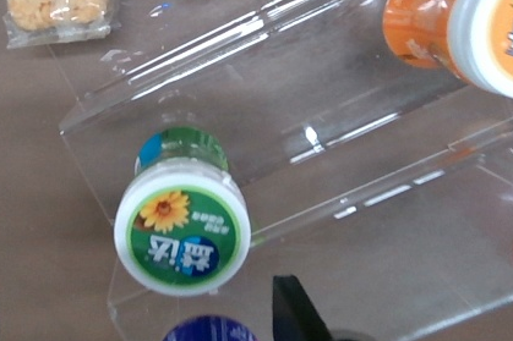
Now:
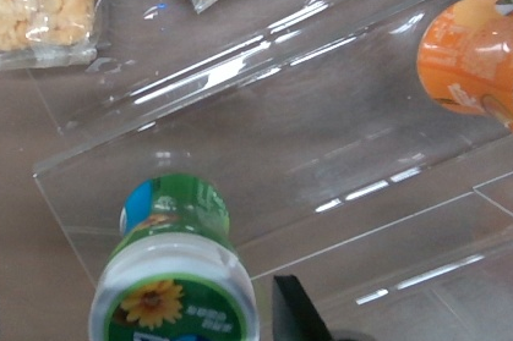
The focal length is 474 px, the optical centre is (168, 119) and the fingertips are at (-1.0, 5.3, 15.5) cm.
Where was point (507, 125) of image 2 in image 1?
[448, 67]
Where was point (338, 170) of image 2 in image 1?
[321, 122]
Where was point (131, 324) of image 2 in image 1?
[148, 229]
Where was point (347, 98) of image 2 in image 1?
[324, 58]
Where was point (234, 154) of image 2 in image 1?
[230, 110]
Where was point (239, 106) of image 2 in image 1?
[234, 69]
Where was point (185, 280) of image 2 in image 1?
[190, 191]
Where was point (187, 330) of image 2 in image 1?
[193, 233]
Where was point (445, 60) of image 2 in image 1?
[402, 20]
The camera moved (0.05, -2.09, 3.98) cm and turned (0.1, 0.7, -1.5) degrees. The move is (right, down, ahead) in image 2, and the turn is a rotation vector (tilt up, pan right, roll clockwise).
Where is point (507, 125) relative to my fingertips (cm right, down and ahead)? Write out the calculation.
In image 1: (448, 67)
Lens distortion: small
Without the rotation = (448, 67) rotated by (-0.1, -0.7, 1.5) degrees = (441, 75)
Disparity in x = 441 - 507 = -66 px
Pixels from centre = 441 - 168 = 273 px
Depth = (focal length · move right - pixels from centre · move ahead) / disparity = (474 · 0.05 - 273 · 3.98) / (-66) = (23.7 - 1086.54) / (-66) = -1062.84 / (-66) = 16.1 cm
Right of the camera ≈ 11.7 cm
Down from the camera ≈ 0.2 cm
Offset = (right, down, depth) - fingertips = (11.7, 0.2, 16.1) - (-1.0, 5.3, 15.5) = (12.7, -5.1, 0.6) cm
Would closing now pinch that exact spot? no
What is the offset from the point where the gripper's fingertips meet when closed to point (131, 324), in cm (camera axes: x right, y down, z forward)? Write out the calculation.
In image 1: (148, 229)
Lens distortion: small
Without the rotation = (148, 229) rotated by (-0.1, -0.7, 1.5) degrees = (139, 229)
Disparity in y = 229 - 324 = -95 px
Pixels from centre = 229 - 119 = 110 px
Depth = (focal length · move down - pixels from centre · move ahead) / disparity = (474 · (-2.09) - 110 · 3.98) / (-95) = (-990.66 - 437.8) / (-95) = -1428.46 / (-95) = 15.0 cm
Right of the camera = (x - centre x) · depth / focal length = (131 - 168) · 15.0 / 474 = -1.2 cm
Down from the camera = (y - centre y) · depth / focal length = (324 - 119) · 15.0 / 474 = 6.5 cm
Offset = (right, down, depth) - fingertips = (-1.2, 6.5, 15.0) - (-1.0, 5.3, 15.5) = (-0.2, 1.2, -0.5) cm
Would closing now pinch that exact spot? maybe
